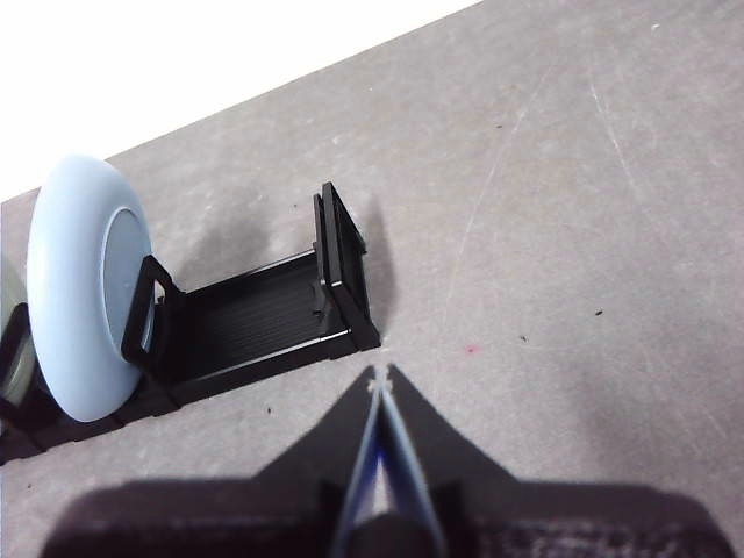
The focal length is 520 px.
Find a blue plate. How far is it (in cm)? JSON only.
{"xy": [81, 291], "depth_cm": 32.6}
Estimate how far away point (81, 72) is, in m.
0.713
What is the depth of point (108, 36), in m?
0.687
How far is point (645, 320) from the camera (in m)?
0.342
